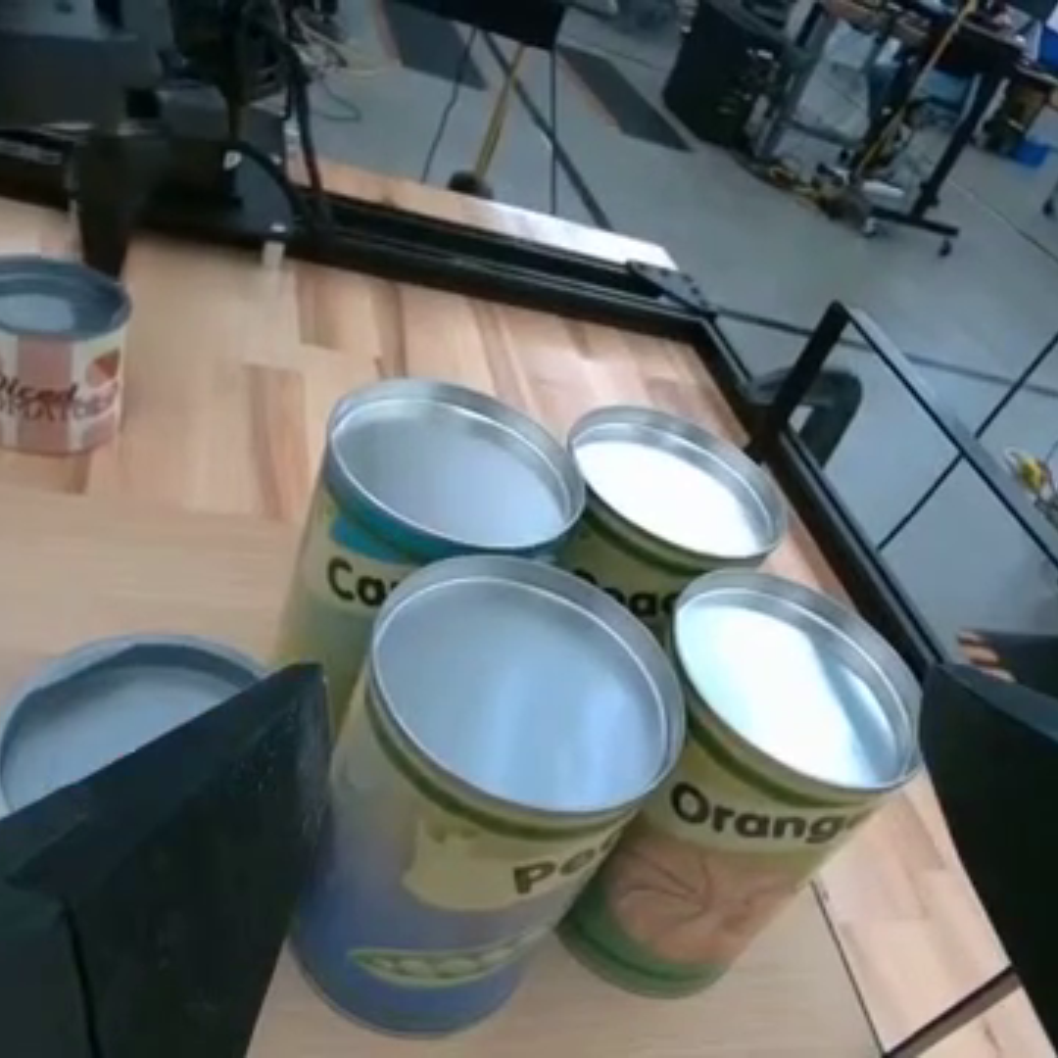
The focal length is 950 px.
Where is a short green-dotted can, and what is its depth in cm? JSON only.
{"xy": [797, 680], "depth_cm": 22.8}
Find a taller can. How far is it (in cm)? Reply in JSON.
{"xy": [451, 483], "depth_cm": 23.9}
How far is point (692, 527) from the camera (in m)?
0.265
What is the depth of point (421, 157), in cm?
302.4
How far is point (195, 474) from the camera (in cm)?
41.8
